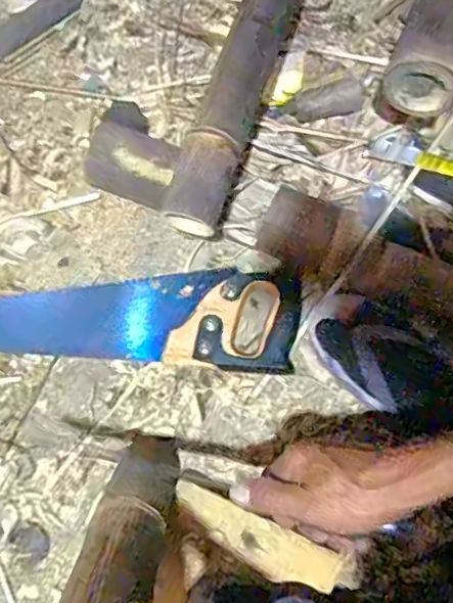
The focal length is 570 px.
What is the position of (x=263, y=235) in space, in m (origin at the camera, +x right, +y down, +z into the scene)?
(0.041, -0.075, 0.642)

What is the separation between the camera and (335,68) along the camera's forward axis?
712 mm

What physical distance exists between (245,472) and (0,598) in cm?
25.8

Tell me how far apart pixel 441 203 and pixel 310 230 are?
6.29 inches

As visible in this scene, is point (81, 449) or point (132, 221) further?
point (132, 221)

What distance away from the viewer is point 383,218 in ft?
2.155

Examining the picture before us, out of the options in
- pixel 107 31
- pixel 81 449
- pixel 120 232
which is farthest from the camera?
pixel 107 31

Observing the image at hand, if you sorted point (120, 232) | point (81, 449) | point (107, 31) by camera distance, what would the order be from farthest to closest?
point (107, 31) > point (120, 232) > point (81, 449)

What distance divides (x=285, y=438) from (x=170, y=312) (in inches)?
7.02

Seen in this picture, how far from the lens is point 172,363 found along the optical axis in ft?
1.992

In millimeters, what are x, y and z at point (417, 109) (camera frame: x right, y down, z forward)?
(206, -206, 607)

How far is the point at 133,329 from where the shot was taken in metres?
0.623

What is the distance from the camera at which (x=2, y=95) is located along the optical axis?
0.699m

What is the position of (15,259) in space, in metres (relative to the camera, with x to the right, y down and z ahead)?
(-0.240, -0.049, 0.645)

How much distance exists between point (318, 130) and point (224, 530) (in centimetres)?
45.7

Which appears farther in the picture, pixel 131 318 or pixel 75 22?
pixel 75 22

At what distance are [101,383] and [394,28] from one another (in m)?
0.570

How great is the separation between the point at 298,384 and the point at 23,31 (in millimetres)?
571

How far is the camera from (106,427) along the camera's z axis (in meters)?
0.607

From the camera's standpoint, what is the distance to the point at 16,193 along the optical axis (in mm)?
663

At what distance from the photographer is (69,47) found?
2.366 feet

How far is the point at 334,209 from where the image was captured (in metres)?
0.657
